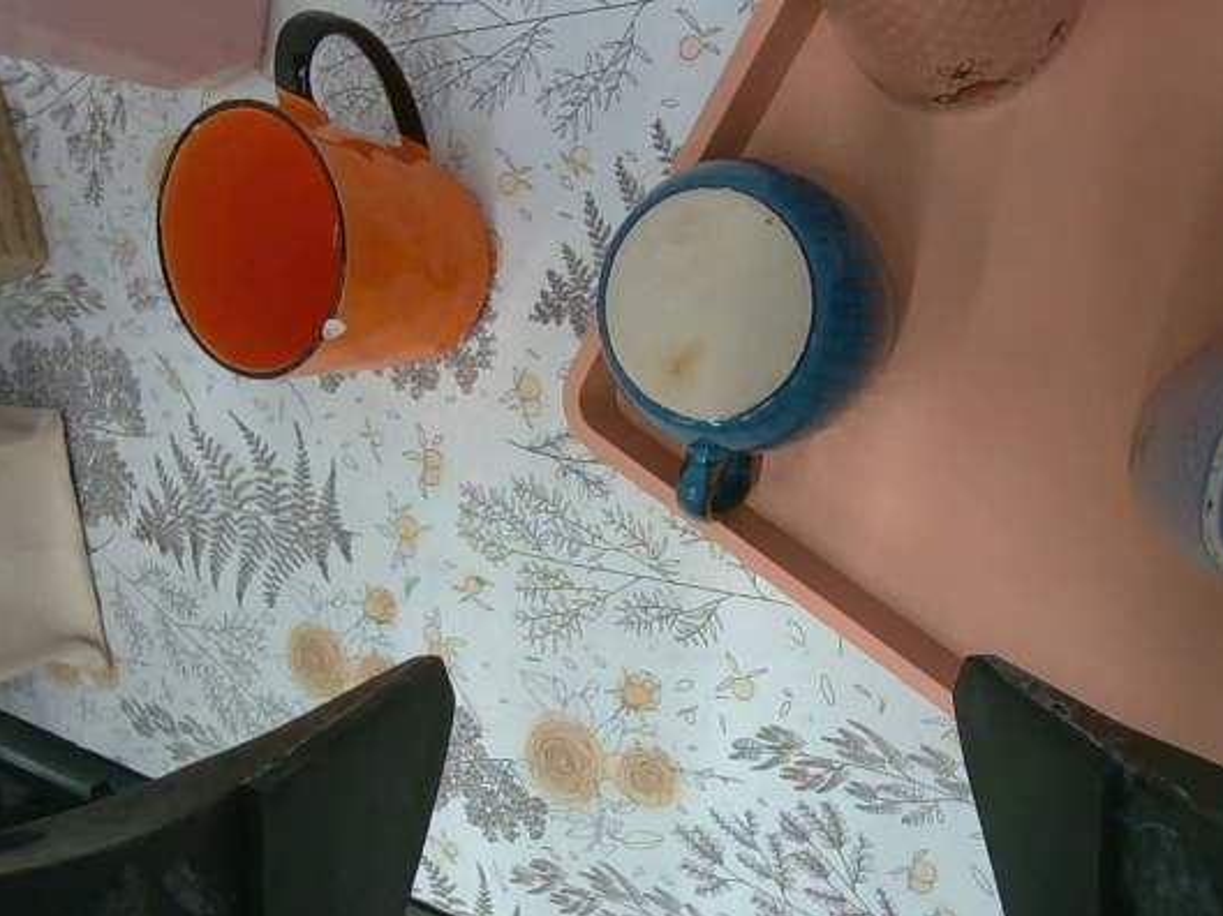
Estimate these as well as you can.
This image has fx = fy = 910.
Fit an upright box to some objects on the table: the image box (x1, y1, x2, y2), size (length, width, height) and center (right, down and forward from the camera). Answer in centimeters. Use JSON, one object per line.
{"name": "orange mug", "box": [157, 12, 490, 377], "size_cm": [11.3, 8.3, 8.7], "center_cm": [-10.0, -8.9, 36.2]}

